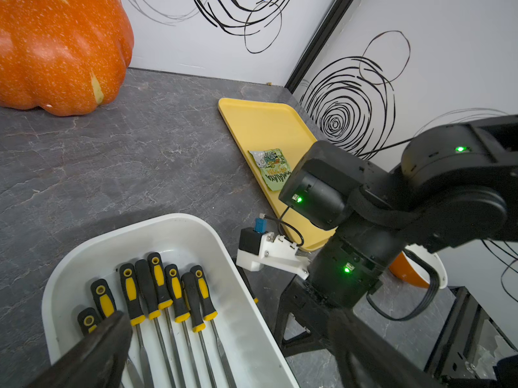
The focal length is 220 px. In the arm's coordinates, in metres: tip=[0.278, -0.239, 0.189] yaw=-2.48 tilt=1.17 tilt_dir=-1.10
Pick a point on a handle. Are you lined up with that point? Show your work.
Handle: at (127, 268)
Where the gripper would land if it went straight down: (159, 353)
Offset right in the picture: about -0.052 m
Offset up in the picture: about 0.073 m
Picture right, in the arm's axes = (cos(yaw), sin(yaw)) = (cos(-2.48), sin(-2.48)) = (-0.789, -0.614)
Picture up, in the arm's axes = (-sin(yaw), cos(yaw)) = (0.614, -0.789)
Move = offset right * picture right + offset up * picture up = -0.052 * (-0.789, -0.614) + 0.073 * (0.614, -0.789) = (0.086, -0.026) m
New position = tip + move = (0.278, -0.239) + (0.086, -0.026) = (0.364, -0.265) m
Length of the move = sqrt(0.086^2 + (-0.026)^2) = 0.090 m
Lined up (within 0.02 m)? 0.090 >= 0.02, so no
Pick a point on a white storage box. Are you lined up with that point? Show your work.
White storage box: at (187, 243)
Where the gripper would land if it went straight down: (159, 353)
Offset right in the picture: about 0.012 m
Offset up in the picture: about 0.113 m
Picture right, in the arm's axes = (cos(yaw), sin(yaw)) = (cos(-2.48), sin(-2.48)) = (-0.789, -0.614)
Picture up, in the arm's axes = (-sin(yaw), cos(yaw)) = (0.614, -0.789)
Move = offset right * picture right + offset up * picture up = 0.012 * (-0.789, -0.614) + 0.113 * (0.614, -0.789) = (0.060, -0.097) m
New position = tip + move = (0.278, -0.239) + (0.060, -0.097) = (0.338, -0.336) m
Length of the move = sqrt(0.060^2 + (-0.097)^2) = 0.114 m
Lined up (within 0.02 m)? 0.114 >= 0.02, so no
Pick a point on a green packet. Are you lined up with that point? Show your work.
Green packet: at (269, 159)
Where the gripper would land if it went straight down: (159, 353)
Offset right in the picture: about 0.166 m
Offset up in the picture: about 0.329 m
Picture right, in the arm's axes = (cos(yaw), sin(yaw)) = (cos(-2.48), sin(-2.48)) = (-0.789, -0.614)
Picture up, in the arm's axes = (-sin(yaw), cos(yaw)) = (0.614, -0.789)
Move = offset right * picture right + offset up * picture up = 0.166 * (-0.789, -0.614) + 0.329 * (0.614, -0.789) = (0.071, -0.362) m
New position = tip + move = (0.278, -0.239) + (0.071, -0.362) = (0.349, -0.601) m
Length of the move = sqrt(0.071^2 + (-0.362)^2) = 0.369 m
Lined up (within 0.02 m)? 0.369 >= 0.02, so no
